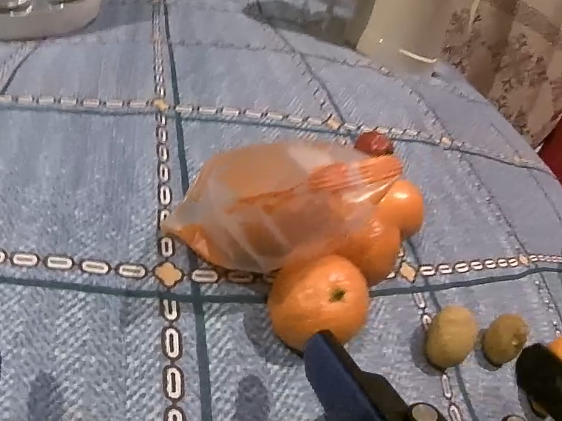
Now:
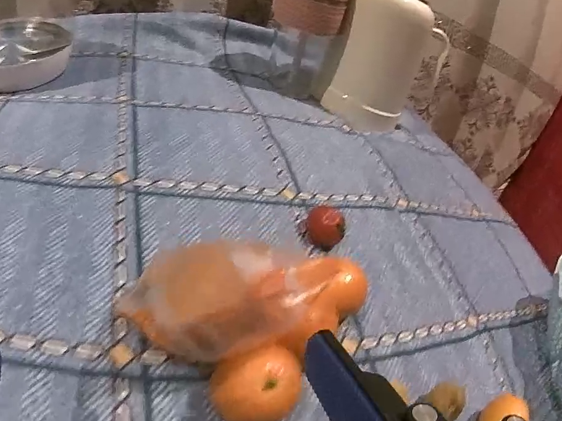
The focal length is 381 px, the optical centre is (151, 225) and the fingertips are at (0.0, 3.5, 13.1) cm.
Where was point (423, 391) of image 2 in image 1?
[483, 325]
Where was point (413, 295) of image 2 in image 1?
[465, 228]
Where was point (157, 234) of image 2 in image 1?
[201, 157]
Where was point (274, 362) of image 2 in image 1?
[339, 273]
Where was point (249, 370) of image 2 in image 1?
[312, 281]
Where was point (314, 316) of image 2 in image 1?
[376, 230]
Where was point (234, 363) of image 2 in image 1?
[295, 274]
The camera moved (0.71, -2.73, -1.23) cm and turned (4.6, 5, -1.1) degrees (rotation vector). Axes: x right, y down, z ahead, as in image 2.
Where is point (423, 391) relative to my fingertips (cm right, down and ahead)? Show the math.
Match in image 1: (483, 325)
Lens distortion: too large to triangulate
Depth ~ 16.3 cm
Right of the camera ~ 15.7 cm
Down from the camera ~ 9.6 cm
Offset = (right, down, depth) - fingertips = (15.7, 9.6, 16.3) - (0.0, 3.5, 13.1) = (15.7, 6.1, 3.2) cm
Between the fingers? no
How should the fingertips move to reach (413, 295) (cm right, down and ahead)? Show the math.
Match in image 1: (465, 228)
Lens distortion: too large to triangulate
Depth ~ 21.6 cm
Right of the camera ~ 18.2 cm
Down from the camera ~ 4.8 cm
Offset = (right, down, depth) - fingertips = (18.2, 4.8, 21.6) - (0.0, 3.5, 13.1) = (18.2, 1.3, 8.5) cm
Between the fingers? no
